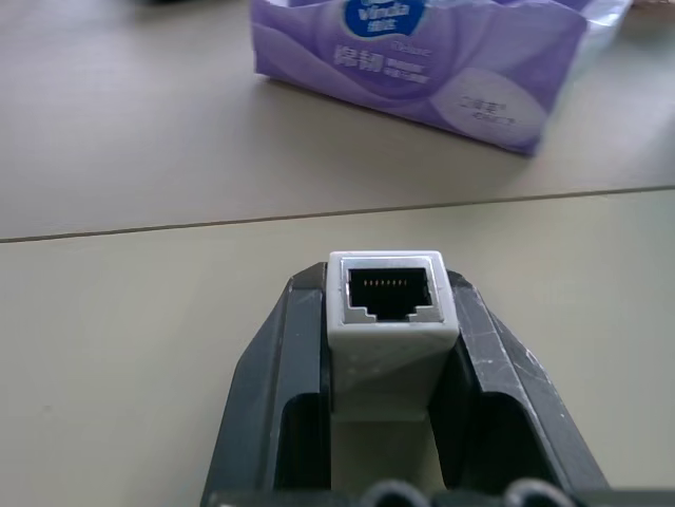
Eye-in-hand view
Q: Which would the camera see as farther away: point (x=492, y=183) or the white coupler @ (x=391, y=305)?
A: point (x=492, y=183)
Q: Camera-wise, point (x=178, y=235) or point (x=326, y=313), which is closer?
A: point (x=326, y=313)
Q: am i right that point (x=64, y=249) is further from camera than point (x=348, y=117)
A: Nope.
Q: Depth estimate for point (x=400, y=376), please. Give it in cm. Round it. Number only.
A: 7
